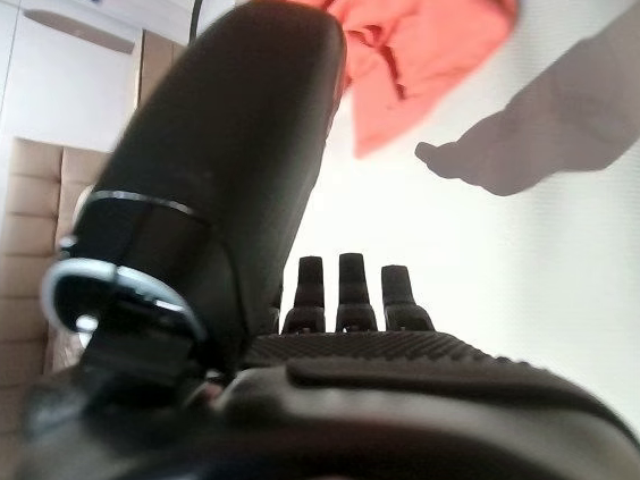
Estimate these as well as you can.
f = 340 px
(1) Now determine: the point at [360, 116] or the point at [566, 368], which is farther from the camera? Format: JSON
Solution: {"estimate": "point at [360, 116]"}
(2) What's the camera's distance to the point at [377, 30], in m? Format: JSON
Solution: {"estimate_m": 0.340}
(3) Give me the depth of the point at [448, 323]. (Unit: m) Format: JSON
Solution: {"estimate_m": 0.302}
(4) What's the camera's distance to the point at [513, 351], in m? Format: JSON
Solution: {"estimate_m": 0.279}
